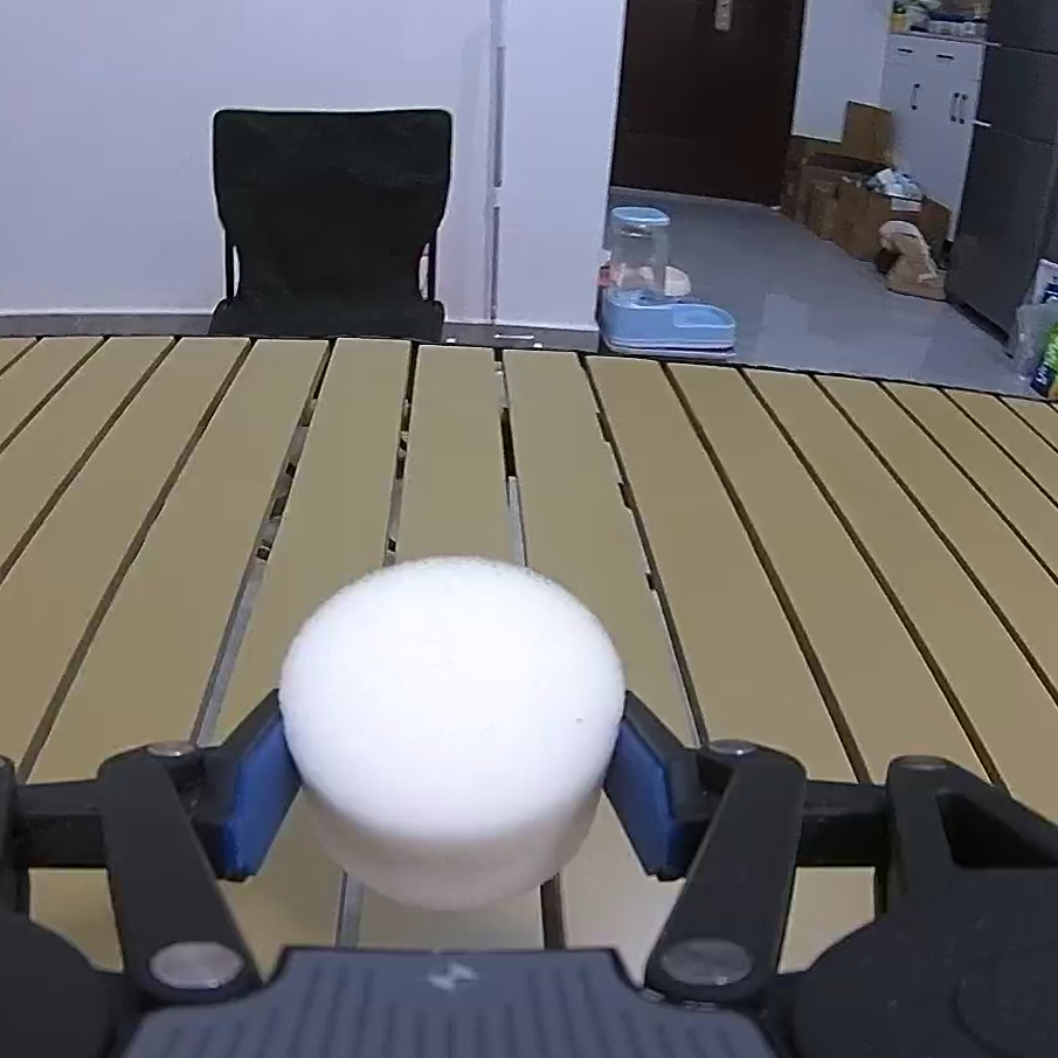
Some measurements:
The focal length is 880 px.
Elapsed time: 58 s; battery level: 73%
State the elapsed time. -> The elapsed time is 58 s.
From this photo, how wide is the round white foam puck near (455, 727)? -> Just about 5.0 cm.
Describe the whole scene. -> A black gripper with blue pads holds a rounded white object over a tan slatted table. Behind the table are a black chair against a white wall and a light blue plastic dispenser on the floor. Further back are a dark brown door, some cardboard boxes and a white cabinet.
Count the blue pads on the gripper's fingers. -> Two blue pads.
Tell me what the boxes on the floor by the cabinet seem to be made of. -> Cardboard.
